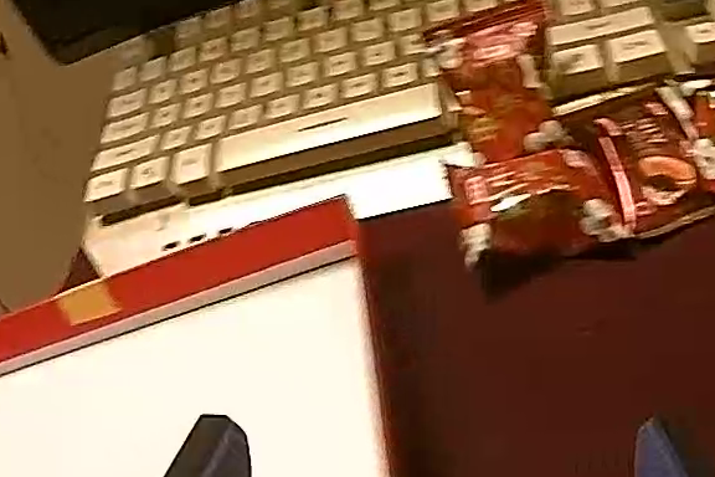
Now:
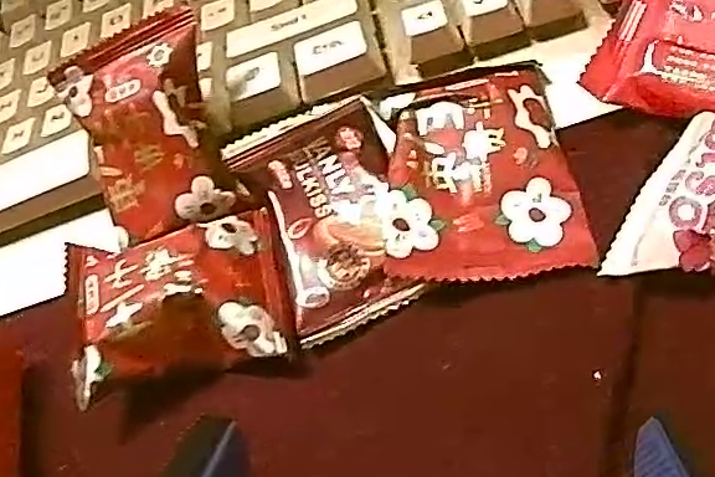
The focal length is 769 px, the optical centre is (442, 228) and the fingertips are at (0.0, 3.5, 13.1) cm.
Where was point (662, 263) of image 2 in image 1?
out of view
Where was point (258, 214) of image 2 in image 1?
[593, 151]
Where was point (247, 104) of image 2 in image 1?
[573, 79]
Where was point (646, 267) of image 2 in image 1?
out of view
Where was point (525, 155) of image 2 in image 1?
out of view
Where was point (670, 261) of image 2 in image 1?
out of view
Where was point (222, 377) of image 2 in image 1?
[563, 263]
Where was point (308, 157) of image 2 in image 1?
[627, 117]
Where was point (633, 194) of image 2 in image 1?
out of view
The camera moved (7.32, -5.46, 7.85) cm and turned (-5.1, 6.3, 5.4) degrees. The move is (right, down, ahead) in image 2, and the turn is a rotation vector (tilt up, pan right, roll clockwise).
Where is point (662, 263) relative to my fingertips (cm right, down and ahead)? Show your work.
Same point in image 1: out of view, so can't triangulate
Estimated depth ≈ 16.6 cm
Right of the camera ≈ 4.9 cm
Down from the camera ≈ 0.8 cm
Offset = (right, down, depth) - fingertips = (4.9, 0.8, 16.6) - (0.0, 3.5, 13.1) = (4.9, -2.7, 3.5) cm
Is that point where the fingertips would close? no
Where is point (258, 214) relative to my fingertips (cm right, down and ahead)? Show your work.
Same point in image 1: (593, 151)
Lens distortion: small
With the camera's turn undone = (593, 151) rotated by (5.1, -6.3, -5.4) degrees = (497, 73)
Shift in x = 497 - 258 = 239 px
Pixels from centre = 497 - 442 = 55 px
Depth = (focal length × move right - pixels from centre × move ahead) / shift = (769 × 7.32 - 55 × 7.85) / 239 = (5629.08 - 431.75) / 239 = 5197.33 / 239 = 21.7 cm
Right of the camera = (x - centre x) × depth / focal length = (258 - 442) × 21.7 / 769 = -5.2 cm
Down from the camera = (y - centre y) × depth / focal length = (214 - 228) × 21.7 / 769 = -0.4 cm
Offset = (right, down, depth) - fingertips = (-5.2, -0.4, 21.7) - (0.0, 3.5, 13.1) = (-5.2, -3.9, 8.6) cm
Is that point where the fingertips would close? no
